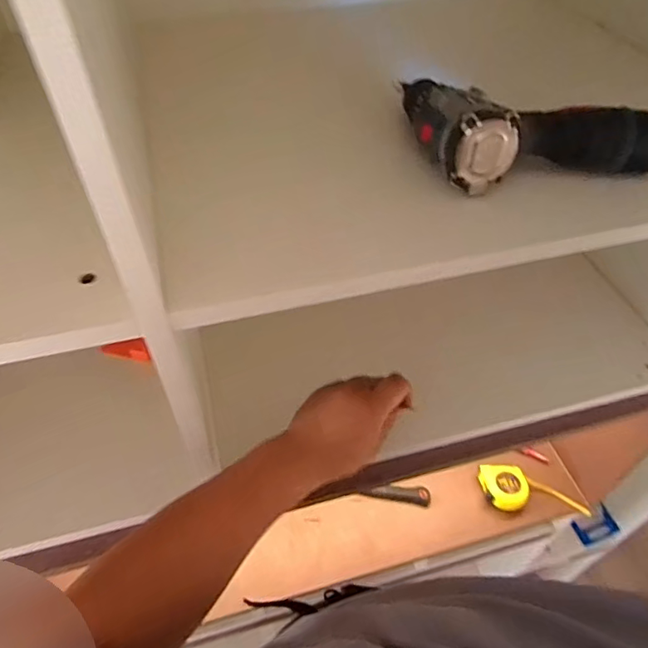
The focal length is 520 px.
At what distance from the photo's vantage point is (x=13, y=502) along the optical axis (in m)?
0.569

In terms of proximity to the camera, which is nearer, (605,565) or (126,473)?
(126,473)

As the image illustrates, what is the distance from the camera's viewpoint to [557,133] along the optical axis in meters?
0.423

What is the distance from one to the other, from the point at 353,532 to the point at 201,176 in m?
0.638

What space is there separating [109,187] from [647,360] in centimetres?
68.2

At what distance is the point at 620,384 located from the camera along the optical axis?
2.210 feet

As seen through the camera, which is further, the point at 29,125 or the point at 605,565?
the point at 605,565

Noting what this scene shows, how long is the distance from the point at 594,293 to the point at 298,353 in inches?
16.96

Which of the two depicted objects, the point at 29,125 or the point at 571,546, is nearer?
the point at 29,125

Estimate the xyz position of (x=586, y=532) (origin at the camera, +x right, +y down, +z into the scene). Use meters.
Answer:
(0.660, 0.524, 1.297)

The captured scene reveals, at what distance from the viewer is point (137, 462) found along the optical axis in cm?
69.6

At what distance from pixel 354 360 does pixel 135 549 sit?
1.567 ft

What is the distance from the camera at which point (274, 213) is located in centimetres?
78.2

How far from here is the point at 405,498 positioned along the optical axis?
927 millimetres

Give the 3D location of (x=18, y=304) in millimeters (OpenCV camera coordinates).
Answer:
(-368, -24, 621)

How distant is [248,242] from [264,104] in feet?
0.649

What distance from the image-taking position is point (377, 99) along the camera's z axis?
70.7 centimetres

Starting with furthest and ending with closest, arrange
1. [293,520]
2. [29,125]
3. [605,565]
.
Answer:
[605,565] → [293,520] → [29,125]

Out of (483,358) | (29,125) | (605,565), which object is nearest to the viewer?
(29,125)

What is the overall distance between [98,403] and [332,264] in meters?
0.387

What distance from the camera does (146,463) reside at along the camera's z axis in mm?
702

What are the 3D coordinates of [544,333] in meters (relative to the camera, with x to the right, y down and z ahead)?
(0.304, 0.013, 0.711)

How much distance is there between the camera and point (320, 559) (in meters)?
0.881
